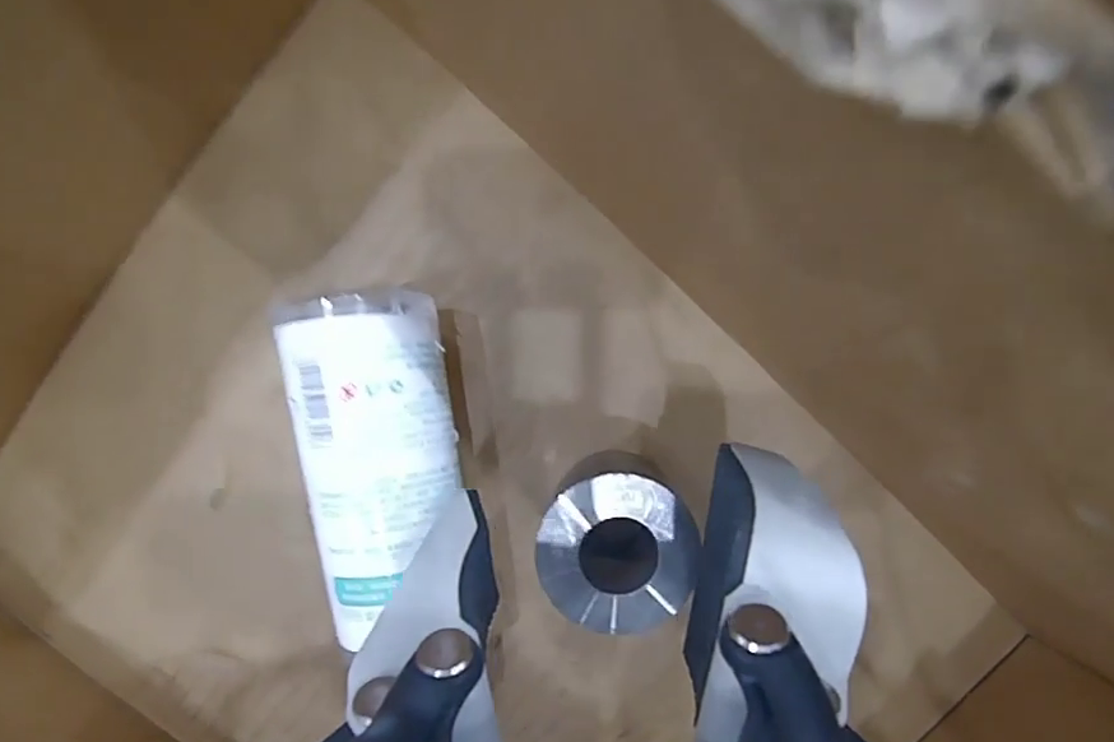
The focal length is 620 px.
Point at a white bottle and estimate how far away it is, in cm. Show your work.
Location: (362, 357)
Endpoints: (304, 480), (457, 449)
Size in pixels = √((457 − 304)² + (480 − 449)²) = 156 px
Actual size ≈ 3.8 cm
Depth = focal length × actual size ÷ size in pixels = 620 × 3.8 ÷ 156 = 15.1 cm
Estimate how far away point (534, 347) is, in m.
0.190
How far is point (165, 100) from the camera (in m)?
0.148
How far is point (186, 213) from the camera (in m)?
0.178
